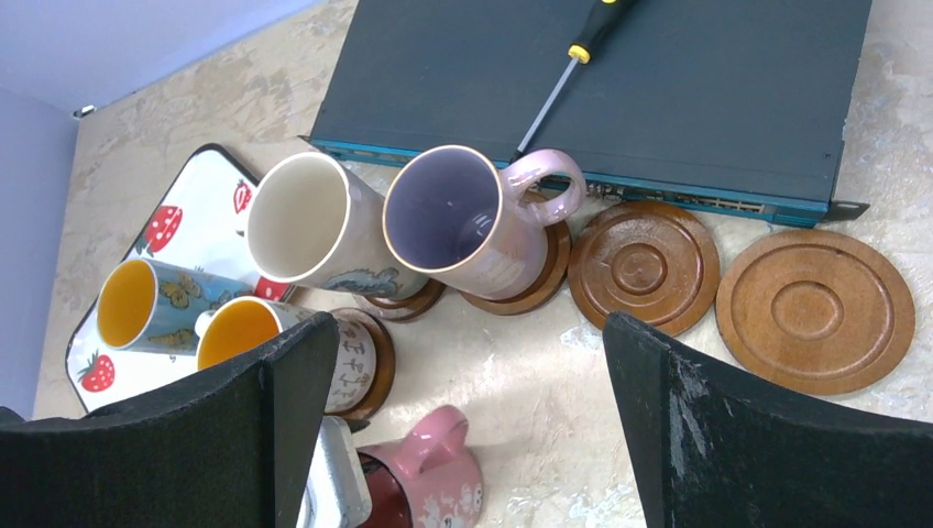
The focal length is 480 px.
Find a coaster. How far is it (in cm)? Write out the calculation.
Pixel: (643, 272)
Endpoints: (570, 261), (719, 273)
Apparent span = √((719 − 570)² + (273 − 261)²) = 149 px
Real span ≈ 10.7 cm
Depth = focal length × real span / apparent span = 480 × 10.7 / 149 = 34.5 cm
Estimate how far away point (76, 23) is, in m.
0.63
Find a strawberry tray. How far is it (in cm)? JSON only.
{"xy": [189, 237], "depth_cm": 58.6}
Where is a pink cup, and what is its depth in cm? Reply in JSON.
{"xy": [426, 484], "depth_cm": 30.3}
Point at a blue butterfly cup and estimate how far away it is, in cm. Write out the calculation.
Pixel: (156, 294)
Endpoints: (161, 352), (181, 268)
Apparent span = √((181 − 161)² + (352 − 268)²) = 86 px
Real span ≈ 7.8 cm
Depth = focal length × real span / apparent span = 480 × 7.8 / 86 = 43.5 cm
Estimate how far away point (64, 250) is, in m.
0.70
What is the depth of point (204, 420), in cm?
7.7
